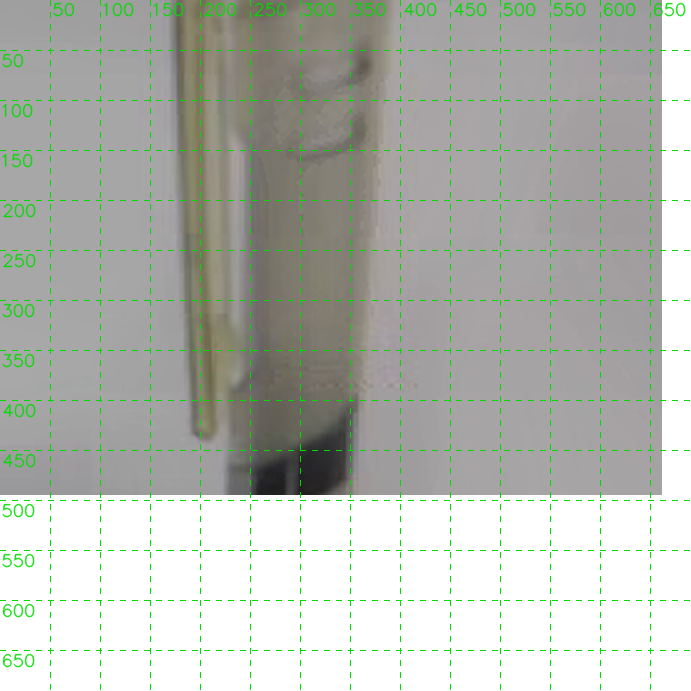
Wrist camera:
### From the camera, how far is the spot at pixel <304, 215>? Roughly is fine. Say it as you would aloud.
Nine centimetres

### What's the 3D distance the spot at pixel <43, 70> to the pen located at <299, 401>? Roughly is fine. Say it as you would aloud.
Sixteen centimetres

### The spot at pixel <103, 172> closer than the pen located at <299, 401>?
No

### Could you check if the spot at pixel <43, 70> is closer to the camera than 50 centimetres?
Yes

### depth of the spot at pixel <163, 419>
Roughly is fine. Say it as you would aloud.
Twenty-three centimetres

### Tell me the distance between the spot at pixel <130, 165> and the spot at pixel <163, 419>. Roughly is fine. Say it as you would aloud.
Five centimetres

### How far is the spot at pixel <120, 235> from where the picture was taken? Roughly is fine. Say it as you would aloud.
Twenty-four centimetres

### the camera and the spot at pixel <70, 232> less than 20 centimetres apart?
No

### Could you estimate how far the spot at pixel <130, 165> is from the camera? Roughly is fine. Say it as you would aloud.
Twenty-four centimetres

